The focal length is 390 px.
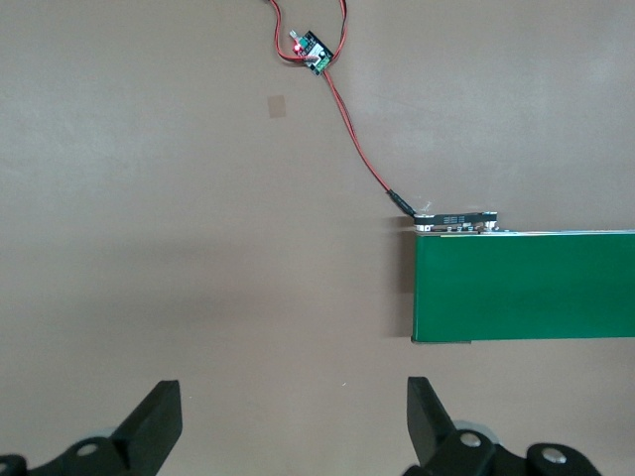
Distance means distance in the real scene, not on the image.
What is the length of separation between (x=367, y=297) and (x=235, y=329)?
0.21 meters

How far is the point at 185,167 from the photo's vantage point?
55.4 cm

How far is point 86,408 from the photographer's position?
619 mm

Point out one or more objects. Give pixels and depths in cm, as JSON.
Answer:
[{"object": "small circuit board", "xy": [314, 52], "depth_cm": 51.9}, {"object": "long conveyor belt", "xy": [526, 297], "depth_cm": 52.1}]

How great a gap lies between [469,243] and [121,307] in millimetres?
521

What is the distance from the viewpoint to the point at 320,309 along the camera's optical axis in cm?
59.4

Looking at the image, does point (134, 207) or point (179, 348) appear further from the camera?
point (179, 348)

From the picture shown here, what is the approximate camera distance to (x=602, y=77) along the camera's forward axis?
21.16 inches

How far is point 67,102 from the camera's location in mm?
536

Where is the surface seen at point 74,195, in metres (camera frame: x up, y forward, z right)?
(0.068, 0.559, -0.360)

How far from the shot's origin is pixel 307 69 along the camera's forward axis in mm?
532

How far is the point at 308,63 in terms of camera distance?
52.7 cm

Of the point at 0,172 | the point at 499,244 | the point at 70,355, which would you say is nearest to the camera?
the point at 499,244

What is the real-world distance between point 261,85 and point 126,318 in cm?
40.6

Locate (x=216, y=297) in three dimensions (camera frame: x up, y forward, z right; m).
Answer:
(-0.085, 0.589, -0.159)

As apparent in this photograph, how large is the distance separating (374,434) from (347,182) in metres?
0.41

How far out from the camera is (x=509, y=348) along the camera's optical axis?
60.9cm
